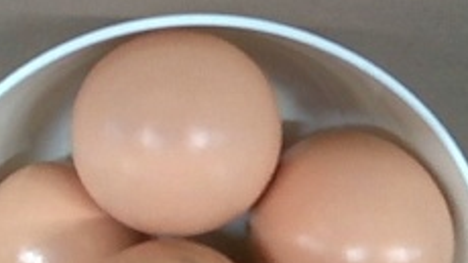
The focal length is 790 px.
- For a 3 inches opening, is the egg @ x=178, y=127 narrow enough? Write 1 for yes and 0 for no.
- 1
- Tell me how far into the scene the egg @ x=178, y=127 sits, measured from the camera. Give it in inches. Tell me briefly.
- About 5.5 inches.
